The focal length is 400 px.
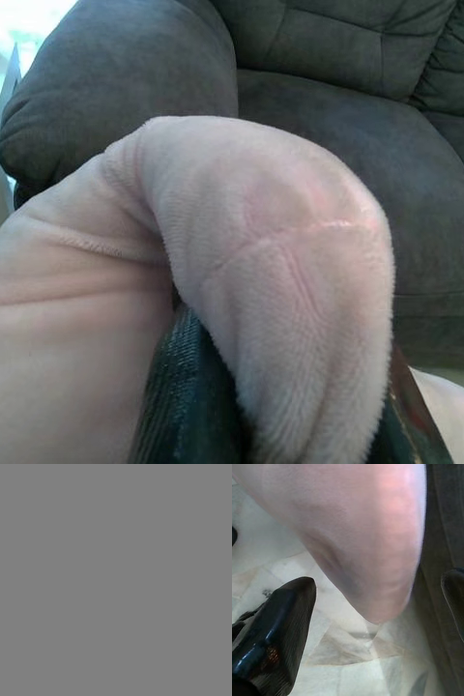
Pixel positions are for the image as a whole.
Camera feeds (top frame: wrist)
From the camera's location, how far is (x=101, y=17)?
489 millimetres

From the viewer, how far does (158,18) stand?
0.531 metres

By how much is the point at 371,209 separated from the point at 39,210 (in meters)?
0.086

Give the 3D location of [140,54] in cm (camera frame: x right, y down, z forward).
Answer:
(-10.6, -20.6, 44.7)

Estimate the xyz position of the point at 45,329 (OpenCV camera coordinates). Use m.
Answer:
(-0.045, 0.024, 0.094)

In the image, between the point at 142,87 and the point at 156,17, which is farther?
the point at 156,17

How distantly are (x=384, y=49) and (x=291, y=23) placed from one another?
22.2cm

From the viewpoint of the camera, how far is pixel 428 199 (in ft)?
2.059

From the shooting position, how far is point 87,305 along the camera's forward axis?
0.098m

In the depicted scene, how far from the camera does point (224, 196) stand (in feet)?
0.199

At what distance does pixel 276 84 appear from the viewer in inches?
30.66

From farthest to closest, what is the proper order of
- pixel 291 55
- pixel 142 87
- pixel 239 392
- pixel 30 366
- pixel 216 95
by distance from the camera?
pixel 291 55 > pixel 216 95 > pixel 142 87 > pixel 30 366 > pixel 239 392

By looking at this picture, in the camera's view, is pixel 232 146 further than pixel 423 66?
No

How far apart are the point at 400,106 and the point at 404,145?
210 mm

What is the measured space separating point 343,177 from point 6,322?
0.085m

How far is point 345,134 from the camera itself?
0.684 metres

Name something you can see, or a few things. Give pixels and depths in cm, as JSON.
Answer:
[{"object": "pink plush", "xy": [288, 281], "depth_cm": 5.5}]

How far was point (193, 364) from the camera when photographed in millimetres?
60
